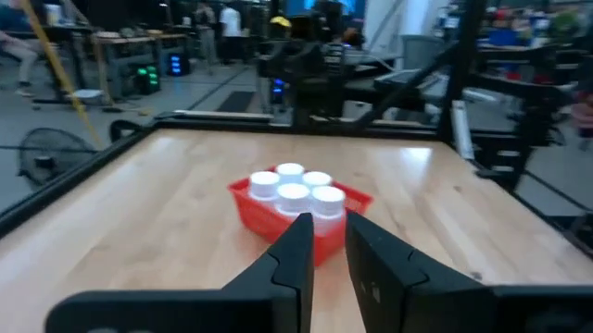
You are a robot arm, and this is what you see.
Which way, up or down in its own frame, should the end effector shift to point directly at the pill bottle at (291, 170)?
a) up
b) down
b

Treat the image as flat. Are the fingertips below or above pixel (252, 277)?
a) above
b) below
a

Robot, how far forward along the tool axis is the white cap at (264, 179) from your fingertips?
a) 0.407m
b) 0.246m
b

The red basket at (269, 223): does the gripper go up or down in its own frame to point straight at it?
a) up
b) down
b

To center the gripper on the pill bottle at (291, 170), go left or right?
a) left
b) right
a

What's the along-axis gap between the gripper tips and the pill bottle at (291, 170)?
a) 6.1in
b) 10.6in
b

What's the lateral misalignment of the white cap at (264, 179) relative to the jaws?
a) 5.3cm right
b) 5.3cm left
b

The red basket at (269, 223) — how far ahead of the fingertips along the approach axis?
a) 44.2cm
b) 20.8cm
b

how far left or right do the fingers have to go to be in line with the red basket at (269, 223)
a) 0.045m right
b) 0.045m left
b

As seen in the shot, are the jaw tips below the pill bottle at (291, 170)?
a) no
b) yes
b

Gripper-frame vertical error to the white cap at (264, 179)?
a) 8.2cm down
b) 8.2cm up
a

